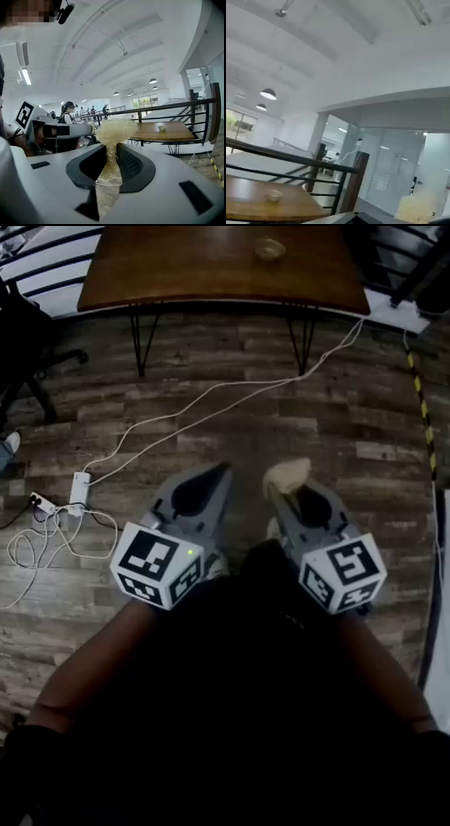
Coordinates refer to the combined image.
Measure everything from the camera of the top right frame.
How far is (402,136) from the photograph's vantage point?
3.51 metres

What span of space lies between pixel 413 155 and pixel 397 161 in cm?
48.7

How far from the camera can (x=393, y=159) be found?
3.39m

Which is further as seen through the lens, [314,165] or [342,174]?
[342,174]

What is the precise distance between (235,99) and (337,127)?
487.9cm

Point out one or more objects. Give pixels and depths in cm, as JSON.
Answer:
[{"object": "small bowl", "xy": [274, 194], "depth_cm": 79.0}]

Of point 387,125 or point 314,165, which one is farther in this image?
point 387,125

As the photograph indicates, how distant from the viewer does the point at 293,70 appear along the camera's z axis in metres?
4.84

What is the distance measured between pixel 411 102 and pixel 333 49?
102.38 inches

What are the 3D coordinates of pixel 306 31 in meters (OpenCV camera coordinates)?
(-0.848, -2.125, 3.461)

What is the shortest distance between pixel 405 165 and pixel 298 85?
16.686 feet

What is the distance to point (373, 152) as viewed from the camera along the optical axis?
158.77 inches

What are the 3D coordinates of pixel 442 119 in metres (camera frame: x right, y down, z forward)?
(2.406, 0.072, 2.653)

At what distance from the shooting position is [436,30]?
5.339 ft

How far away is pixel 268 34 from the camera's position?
12.015 ft

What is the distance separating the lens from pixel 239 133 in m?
5.63

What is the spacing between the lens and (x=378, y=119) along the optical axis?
4122 millimetres

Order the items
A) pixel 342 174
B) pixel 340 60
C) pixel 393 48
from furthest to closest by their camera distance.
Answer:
pixel 340 60
pixel 393 48
pixel 342 174
